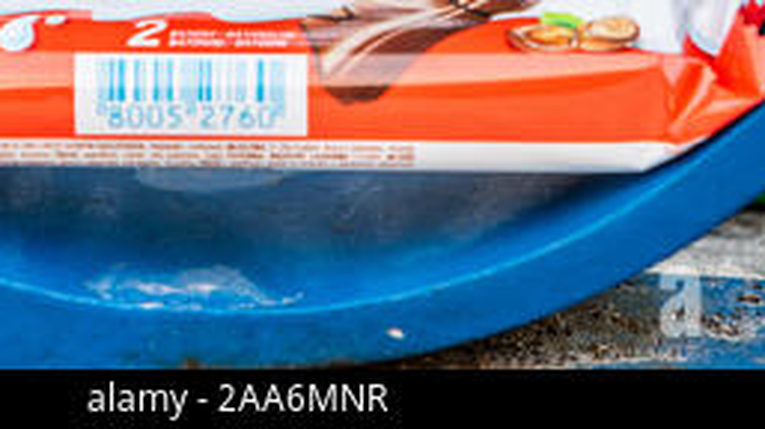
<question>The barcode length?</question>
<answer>approx. 29 mm</answer>
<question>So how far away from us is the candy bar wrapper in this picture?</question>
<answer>approx. 374 mm</answer>
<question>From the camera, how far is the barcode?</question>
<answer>approx. 370 mm</answer>
